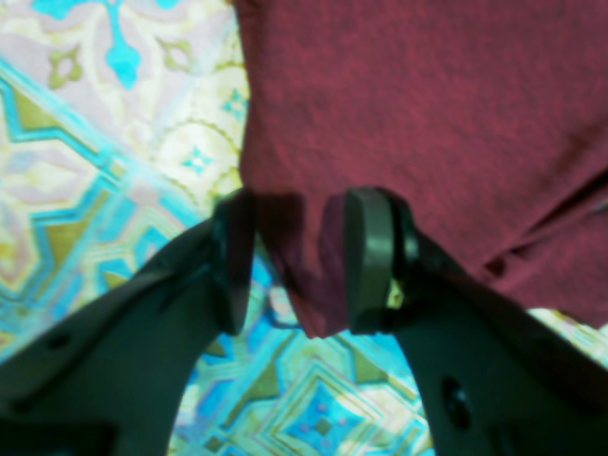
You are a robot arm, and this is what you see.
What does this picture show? Two dark gripper fingers are over the edge of a maroon cloth lying on a colourful surface with an ornate tile-like pattern.
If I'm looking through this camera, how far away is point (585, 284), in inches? 6.0 in.
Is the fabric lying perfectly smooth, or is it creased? Creased, with some folds
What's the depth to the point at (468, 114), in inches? 5.8 in.
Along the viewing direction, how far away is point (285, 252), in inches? 5.8 in.
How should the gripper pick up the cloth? Pinch a corner or edge of the cloth gently between the fingers and lift it slowly.
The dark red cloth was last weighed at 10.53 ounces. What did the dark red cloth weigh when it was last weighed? 10.53 ounces
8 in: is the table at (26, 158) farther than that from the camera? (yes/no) No.
